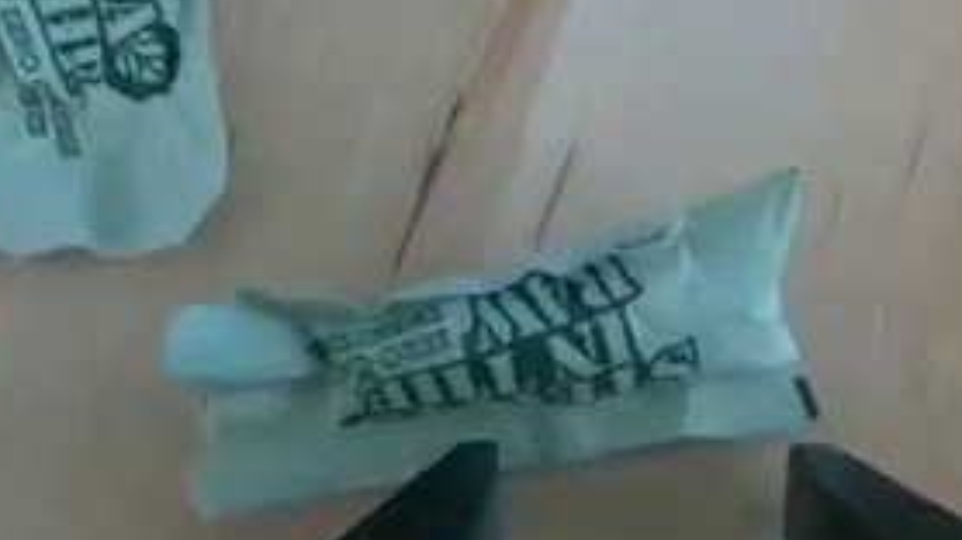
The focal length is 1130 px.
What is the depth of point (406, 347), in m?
0.103
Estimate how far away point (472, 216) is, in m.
0.112
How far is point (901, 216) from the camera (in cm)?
11.5
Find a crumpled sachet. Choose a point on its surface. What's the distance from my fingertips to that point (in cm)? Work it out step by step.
Where the fingertips would meet: pixel (674, 504), depth ≈ 10.9 cm
Crumpled sachet: pixel (496, 347), depth ≈ 10.3 cm
Forward = object depth - fingertip depth = 10.3 - 10.9 = -0.6 cm
Right of the fingertips ≈ -1.7 cm
Down from the fingertips ≈ -1.5 cm
Total distance = √(forward² + right² + down²) = √((-0.6)² + (-1.7)² + (-1.5)²) = 2.3 cm
